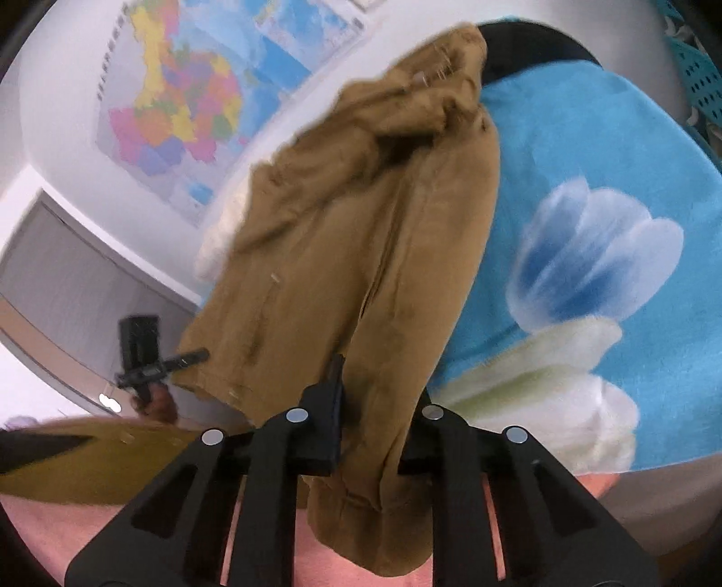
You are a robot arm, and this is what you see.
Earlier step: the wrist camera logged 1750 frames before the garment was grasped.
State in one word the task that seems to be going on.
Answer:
folding
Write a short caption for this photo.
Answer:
Grippers handling a brown garment
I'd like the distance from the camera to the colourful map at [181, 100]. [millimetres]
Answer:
Approx. 472 mm
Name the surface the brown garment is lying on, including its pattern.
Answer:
blue floral fabric
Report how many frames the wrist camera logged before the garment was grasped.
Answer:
1750 frames
